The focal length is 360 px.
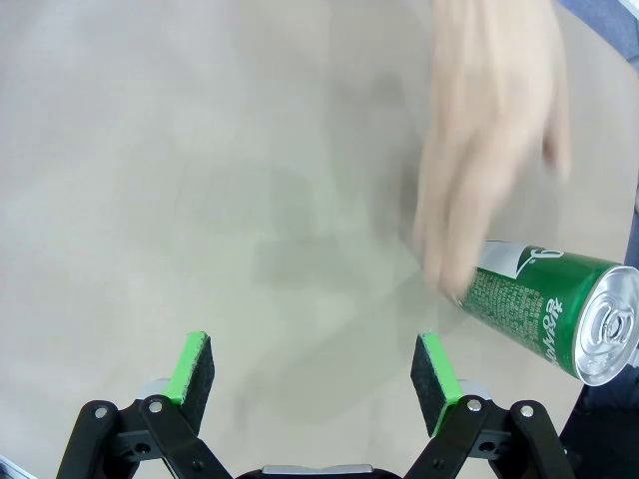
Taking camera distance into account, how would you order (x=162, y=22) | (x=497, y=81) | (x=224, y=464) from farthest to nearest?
(x=224, y=464) → (x=162, y=22) → (x=497, y=81)

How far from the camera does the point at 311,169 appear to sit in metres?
0.230

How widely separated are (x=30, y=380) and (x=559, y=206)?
466mm

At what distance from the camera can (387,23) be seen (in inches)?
8.90

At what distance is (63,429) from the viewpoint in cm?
22.4

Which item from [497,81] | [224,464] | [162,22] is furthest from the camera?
[224,464]

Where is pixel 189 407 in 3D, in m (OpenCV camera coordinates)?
(-0.040, 0.049, 0.097)

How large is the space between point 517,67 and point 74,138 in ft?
0.897

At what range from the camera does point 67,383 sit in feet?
0.729

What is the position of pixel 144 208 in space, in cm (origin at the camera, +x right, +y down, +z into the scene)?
(-11.7, -2.6, 22.0)

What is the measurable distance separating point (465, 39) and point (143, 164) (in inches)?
8.03

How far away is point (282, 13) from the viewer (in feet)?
0.717

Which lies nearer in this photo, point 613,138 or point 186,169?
point 186,169

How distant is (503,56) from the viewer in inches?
4.72

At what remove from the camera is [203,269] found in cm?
22.7

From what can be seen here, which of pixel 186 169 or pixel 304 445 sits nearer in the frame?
pixel 186 169

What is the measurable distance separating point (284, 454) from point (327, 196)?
0.637ft

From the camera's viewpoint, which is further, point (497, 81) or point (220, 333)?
point (220, 333)

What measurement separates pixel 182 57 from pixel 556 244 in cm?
32.1

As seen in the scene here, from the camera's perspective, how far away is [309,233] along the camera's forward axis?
233 mm

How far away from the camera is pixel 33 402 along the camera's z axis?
22.0cm

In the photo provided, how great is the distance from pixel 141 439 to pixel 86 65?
0.259m

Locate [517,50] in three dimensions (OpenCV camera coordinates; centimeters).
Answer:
(8.1, -8.0, 11.7)
